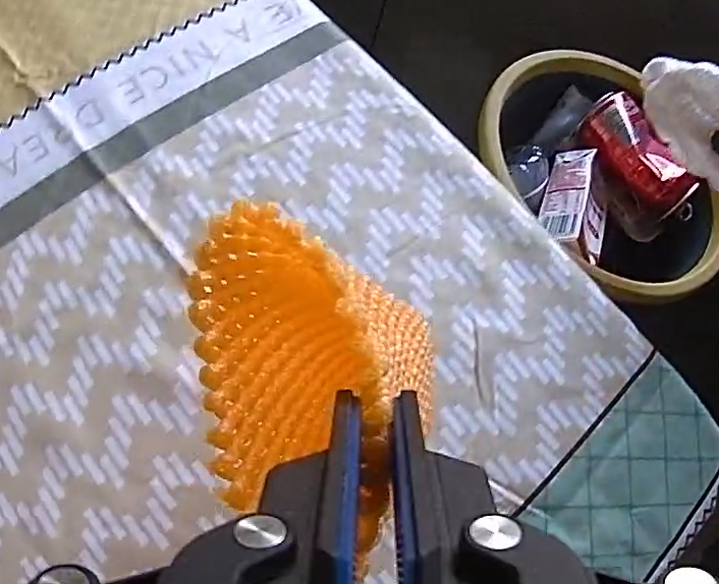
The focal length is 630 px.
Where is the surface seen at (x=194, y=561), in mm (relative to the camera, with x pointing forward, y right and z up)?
(72, -21, -34)

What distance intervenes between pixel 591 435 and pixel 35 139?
0.35m

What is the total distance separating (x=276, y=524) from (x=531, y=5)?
2.860ft

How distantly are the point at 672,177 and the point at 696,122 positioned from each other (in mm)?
115

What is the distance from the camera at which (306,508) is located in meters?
0.09

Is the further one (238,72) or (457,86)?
(457,86)

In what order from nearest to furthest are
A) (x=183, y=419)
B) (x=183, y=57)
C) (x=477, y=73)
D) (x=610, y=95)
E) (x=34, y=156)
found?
(x=183, y=419), (x=34, y=156), (x=183, y=57), (x=610, y=95), (x=477, y=73)

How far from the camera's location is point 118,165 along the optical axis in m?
0.32

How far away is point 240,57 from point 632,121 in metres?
0.32

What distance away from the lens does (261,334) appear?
0.14m

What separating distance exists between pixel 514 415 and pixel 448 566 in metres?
0.25

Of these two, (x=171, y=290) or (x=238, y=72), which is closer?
(x=171, y=290)

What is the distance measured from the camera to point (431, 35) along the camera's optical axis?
971mm

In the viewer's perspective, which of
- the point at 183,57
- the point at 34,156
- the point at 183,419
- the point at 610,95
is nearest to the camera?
the point at 183,419

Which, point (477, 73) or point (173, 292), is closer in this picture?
point (173, 292)

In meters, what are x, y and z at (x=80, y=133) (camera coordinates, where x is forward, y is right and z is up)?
(0.326, -0.160, 0.089)

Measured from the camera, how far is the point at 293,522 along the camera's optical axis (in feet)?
0.27

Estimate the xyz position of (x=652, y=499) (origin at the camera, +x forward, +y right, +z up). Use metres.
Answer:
(0.304, 0.160, -0.116)

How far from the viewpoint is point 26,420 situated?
26.5cm

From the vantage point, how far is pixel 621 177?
476mm

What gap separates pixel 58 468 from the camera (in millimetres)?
260

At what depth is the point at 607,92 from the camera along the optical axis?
51.3 cm

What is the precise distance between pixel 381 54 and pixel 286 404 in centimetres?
106.4
